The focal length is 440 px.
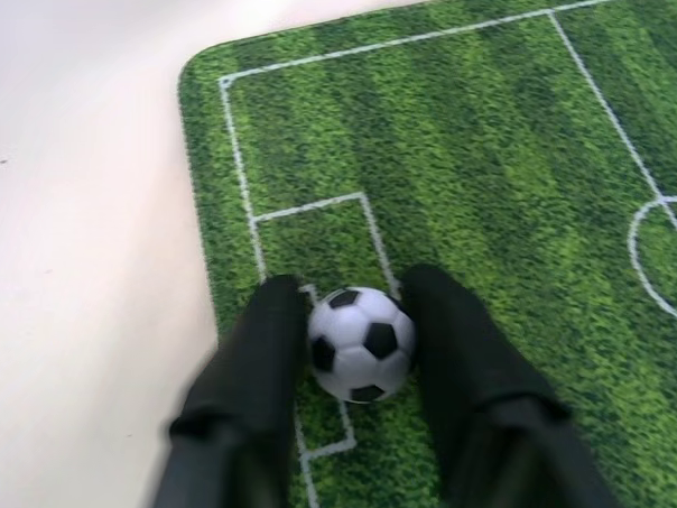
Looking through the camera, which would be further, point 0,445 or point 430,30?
point 430,30

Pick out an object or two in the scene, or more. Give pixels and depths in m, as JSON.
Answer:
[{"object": "soccer ball", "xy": [362, 342], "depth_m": 0.080}]

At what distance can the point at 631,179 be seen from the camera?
0.115m

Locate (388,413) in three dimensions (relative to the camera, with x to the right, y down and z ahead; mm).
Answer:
(11, 35, 97)

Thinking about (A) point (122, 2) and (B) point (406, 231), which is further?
(A) point (122, 2)

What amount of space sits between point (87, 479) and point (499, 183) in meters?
0.120

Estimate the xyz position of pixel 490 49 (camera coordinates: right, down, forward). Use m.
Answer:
(0.046, -0.061, 0.132)

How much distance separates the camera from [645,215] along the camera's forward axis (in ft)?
0.366

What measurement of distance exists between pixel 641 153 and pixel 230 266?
113 mm

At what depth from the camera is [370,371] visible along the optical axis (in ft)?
0.266

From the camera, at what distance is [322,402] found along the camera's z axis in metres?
0.098

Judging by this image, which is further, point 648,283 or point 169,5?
point 169,5

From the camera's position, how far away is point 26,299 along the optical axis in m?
0.110

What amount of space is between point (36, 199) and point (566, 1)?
170mm

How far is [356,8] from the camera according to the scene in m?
0.142

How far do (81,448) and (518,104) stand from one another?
141 mm

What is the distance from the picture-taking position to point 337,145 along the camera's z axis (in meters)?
0.122

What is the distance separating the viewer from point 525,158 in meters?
0.119
